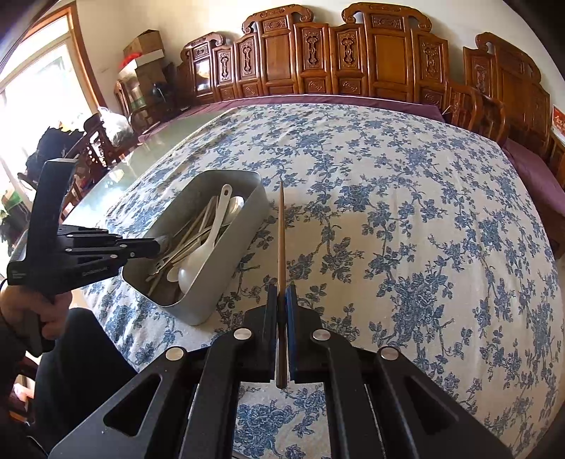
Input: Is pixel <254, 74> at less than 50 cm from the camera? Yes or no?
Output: no
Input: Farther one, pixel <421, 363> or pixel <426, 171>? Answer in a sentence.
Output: Ranking pixel <421, 363> and pixel <426, 171> by depth, the farther comes out as pixel <426, 171>.
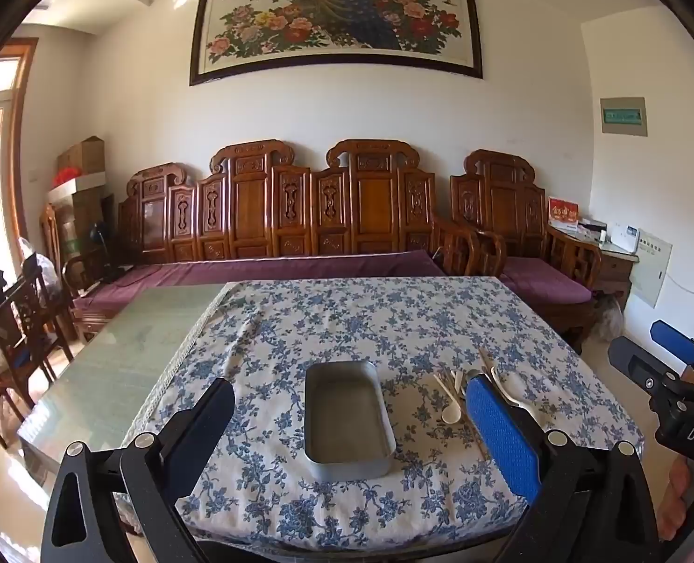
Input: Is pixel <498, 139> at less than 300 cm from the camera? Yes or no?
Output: yes
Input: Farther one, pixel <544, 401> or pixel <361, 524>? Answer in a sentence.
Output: Ranking pixel <544, 401> and pixel <361, 524> by depth, the farther comes out as pixel <544, 401>.
